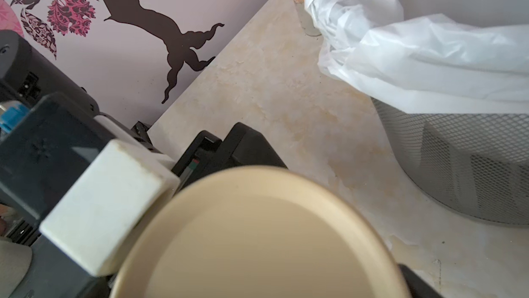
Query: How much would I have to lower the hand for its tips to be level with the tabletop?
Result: The tips are 30.3 centimeters up.
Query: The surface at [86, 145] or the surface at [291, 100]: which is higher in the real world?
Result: It's the surface at [86, 145].
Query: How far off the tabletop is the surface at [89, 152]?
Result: Its height is 35.5 centimeters.
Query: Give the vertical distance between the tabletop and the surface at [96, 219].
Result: It's 34.8 centimeters up.
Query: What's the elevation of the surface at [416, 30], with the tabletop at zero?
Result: It's 29.0 centimeters up.
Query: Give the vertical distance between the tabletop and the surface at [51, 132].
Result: It's 36.3 centimeters up.
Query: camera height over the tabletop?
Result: It's 39.7 centimeters up.
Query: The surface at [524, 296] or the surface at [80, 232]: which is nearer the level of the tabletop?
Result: The surface at [524, 296] is lower.
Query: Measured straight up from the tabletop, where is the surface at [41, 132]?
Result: Its height is 36.5 centimeters.
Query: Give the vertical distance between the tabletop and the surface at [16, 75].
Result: It's 36.3 centimeters up.
